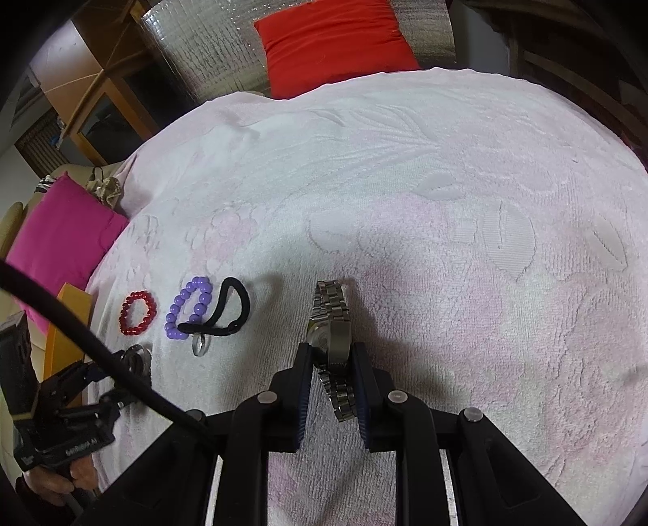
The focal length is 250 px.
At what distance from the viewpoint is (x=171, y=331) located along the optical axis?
7.04 inches

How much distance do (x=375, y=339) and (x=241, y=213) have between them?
0.165 metres

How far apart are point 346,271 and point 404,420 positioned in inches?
3.80

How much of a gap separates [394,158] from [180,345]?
9.27 inches

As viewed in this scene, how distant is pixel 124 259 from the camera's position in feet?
0.976

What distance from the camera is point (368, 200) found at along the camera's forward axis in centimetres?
16.7

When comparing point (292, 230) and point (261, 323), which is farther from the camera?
point (292, 230)

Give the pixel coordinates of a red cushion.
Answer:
(335, 44)

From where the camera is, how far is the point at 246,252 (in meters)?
0.188

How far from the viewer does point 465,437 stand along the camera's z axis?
0.058m

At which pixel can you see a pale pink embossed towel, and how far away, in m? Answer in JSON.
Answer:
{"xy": [445, 170], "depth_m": 0.161}

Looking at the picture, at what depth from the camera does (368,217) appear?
160 mm

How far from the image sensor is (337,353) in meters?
0.110

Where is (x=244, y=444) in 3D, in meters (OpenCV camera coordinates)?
(-0.024, 0.046, 0.057)

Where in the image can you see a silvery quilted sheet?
[202, 53]

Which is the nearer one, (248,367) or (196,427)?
(196,427)

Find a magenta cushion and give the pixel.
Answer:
(60, 234)

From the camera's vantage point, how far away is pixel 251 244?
18.9 centimetres

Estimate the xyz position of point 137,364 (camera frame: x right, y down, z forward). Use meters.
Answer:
(-0.185, 0.078, 0.180)

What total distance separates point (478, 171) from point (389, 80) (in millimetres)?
318

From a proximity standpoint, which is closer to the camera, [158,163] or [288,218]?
[288,218]
